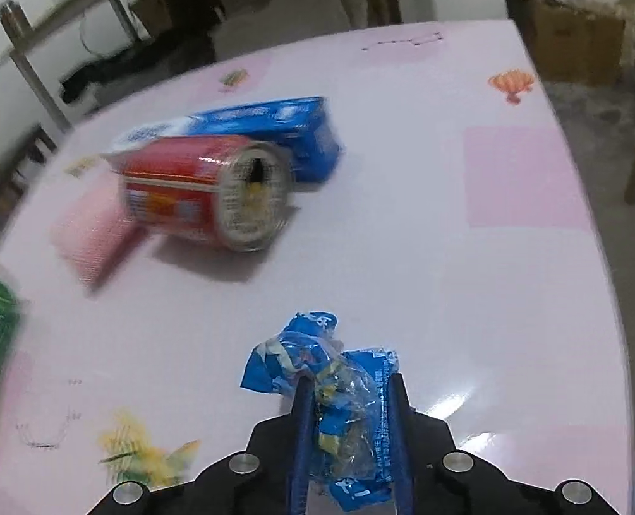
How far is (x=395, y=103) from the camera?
0.280m

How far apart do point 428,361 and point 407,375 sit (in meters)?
0.011

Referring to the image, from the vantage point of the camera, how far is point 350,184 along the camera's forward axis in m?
0.236

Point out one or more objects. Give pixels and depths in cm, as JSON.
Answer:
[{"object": "pink table", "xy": [501, 272], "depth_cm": 17.0}, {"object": "blue toothpaste box", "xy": [268, 130], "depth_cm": 22.0}, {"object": "red can", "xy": [205, 196], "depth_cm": 18.3}, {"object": "crumpled blue wrapper", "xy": [338, 385], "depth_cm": 11.5}]

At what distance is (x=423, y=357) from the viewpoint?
0.156 meters

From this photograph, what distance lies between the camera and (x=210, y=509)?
0.060 m

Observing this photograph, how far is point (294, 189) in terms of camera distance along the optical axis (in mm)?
248

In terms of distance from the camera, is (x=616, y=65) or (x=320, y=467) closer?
(x=320, y=467)

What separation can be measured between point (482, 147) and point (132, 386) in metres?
0.253

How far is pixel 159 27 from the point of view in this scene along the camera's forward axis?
139.9cm

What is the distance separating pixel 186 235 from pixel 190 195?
0.100 ft

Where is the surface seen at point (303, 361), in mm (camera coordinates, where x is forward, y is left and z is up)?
(123, 5, -33)

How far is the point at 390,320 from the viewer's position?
17.2 cm

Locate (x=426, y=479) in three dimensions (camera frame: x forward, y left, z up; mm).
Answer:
(68, -22, -45)

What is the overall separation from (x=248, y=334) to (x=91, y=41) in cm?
168.9

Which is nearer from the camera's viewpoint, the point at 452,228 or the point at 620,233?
the point at 452,228

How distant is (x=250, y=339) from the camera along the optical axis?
18.7 cm

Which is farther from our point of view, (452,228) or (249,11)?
(249,11)
